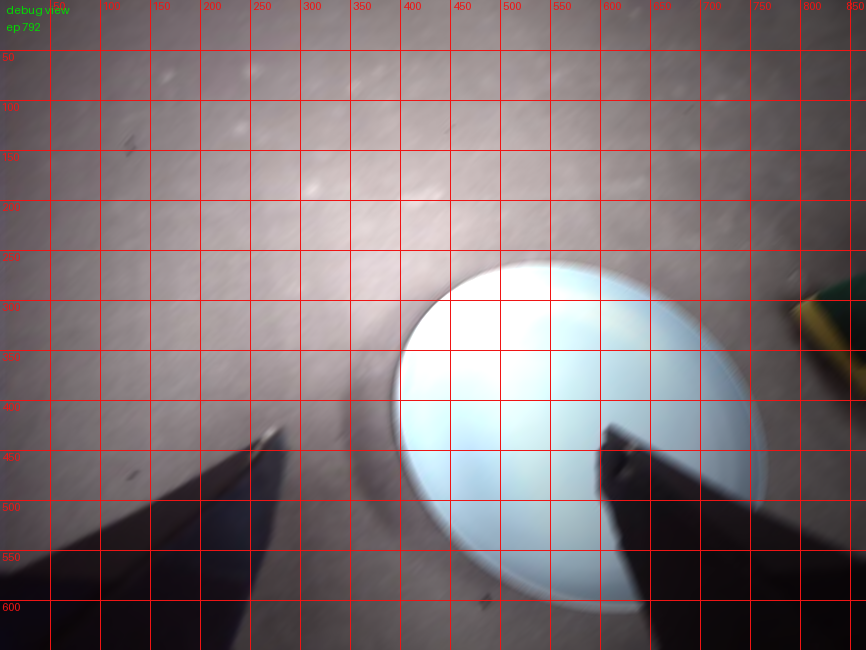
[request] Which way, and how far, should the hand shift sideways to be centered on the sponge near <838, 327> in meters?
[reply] right 0.256 metres
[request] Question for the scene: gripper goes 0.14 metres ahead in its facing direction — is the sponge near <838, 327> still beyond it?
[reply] yes
